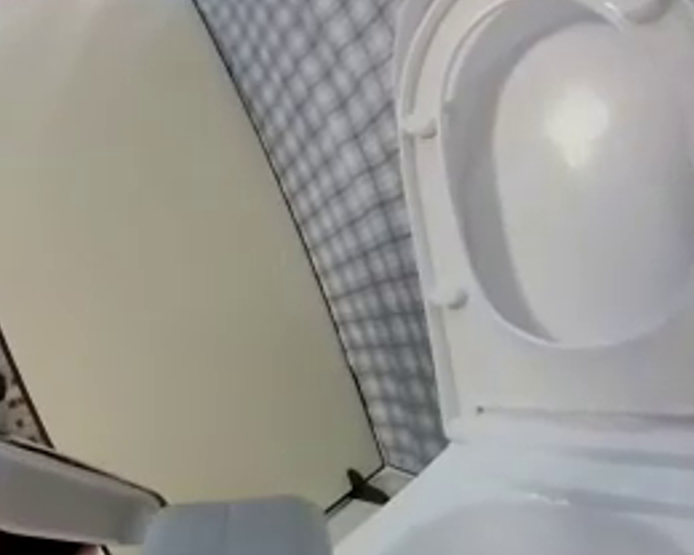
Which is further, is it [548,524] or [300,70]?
[300,70]

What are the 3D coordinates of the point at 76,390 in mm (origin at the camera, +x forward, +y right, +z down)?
(729, -593, 227)

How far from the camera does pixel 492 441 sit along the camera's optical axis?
0.413 m

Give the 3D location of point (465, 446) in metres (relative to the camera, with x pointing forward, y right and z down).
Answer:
(0.439, 0.143, 0.187)

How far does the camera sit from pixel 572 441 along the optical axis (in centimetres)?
34.8

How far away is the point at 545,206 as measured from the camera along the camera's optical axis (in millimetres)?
431

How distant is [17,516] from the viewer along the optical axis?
0.101m

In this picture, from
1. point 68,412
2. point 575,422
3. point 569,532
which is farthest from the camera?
point 68,412

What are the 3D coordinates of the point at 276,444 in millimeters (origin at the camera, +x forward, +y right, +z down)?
(1012, -182, 448)

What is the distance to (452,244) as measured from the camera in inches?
17.90

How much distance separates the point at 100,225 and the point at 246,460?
0.711 metres

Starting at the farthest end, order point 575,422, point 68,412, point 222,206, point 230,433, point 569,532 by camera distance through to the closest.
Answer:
point 222,206 → point 230,433 → point 68,412 → point 575,422 → point 569,532

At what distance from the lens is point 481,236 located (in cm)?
45.2

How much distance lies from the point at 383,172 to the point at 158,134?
0.620 m

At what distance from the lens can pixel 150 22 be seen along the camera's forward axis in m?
1.126

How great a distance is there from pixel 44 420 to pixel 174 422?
31.0cm

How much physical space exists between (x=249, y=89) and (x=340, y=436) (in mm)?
1082

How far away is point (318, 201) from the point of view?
111.7cm

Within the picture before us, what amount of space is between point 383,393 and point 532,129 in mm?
855

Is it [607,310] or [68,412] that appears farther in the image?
[68,412]

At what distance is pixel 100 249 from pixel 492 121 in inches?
33.16

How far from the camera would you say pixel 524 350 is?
0.402 meters

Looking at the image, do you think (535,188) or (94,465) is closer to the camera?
(535,188)
